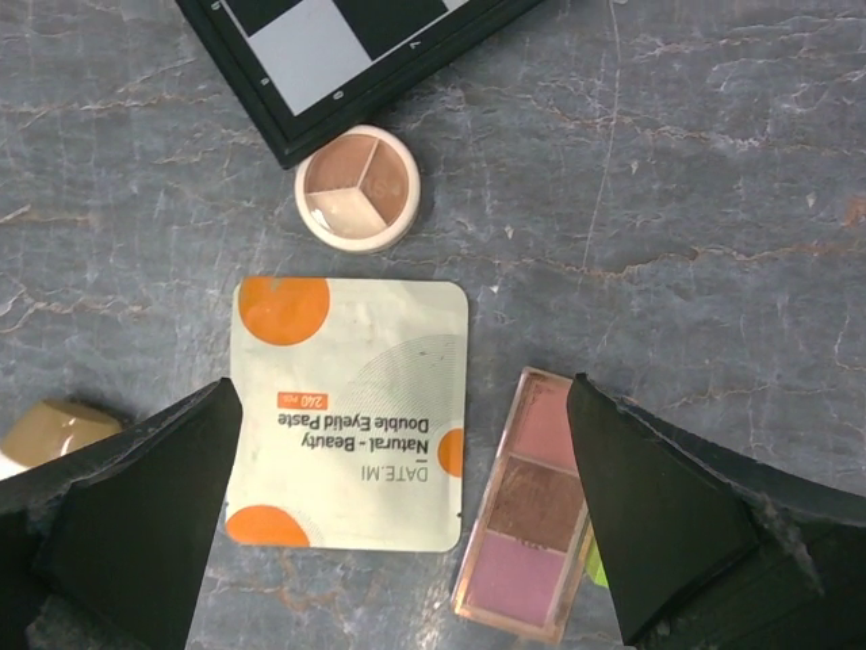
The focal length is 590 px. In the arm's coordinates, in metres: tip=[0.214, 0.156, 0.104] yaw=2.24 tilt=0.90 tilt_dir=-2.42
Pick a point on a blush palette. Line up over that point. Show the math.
Blush palette: pixel (520, 572)
Spot straight below the gripper: (417, 369)
Offset right in the image ≈ 0.042 m
Offset up in the image ≈ -0.081 m
Image right, in the arm's axes = (cos(yaw), sin(yaw)) = (cos(2.24), sin(2.24)) = (-0.620, 0.784)
Image up, in the arm's axes = (-sin(yaw), cos(yaw)) = (-0.784, -0.620)
Move = offset right · image right + offset up · image up = 0.042 · (-0.620, 0.784) + (-0.081) · (-0.784, -0.620) = (0.037, 0.083) m
Target = tip + move = (0.214, 0.156) + (0.037, 0.083) = (0.251, 0.239) m
Distance to move = √(0.037² + 0.083²) = 0.091 m
Lined up already (within 0.02 m)? 0.091 ≥ 0.02, so no
